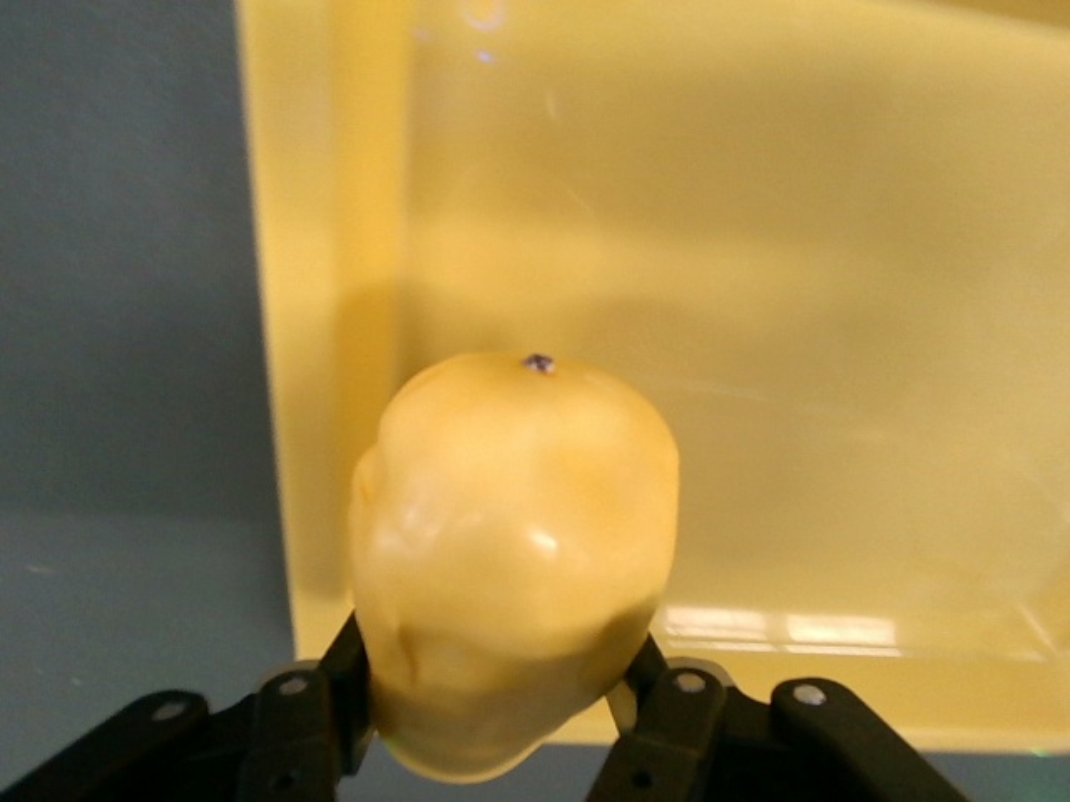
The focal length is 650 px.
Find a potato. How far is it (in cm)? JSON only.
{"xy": [512, 553], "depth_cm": 10.1}
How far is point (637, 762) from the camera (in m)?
0.09
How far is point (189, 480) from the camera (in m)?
0.19
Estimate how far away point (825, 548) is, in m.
0.22
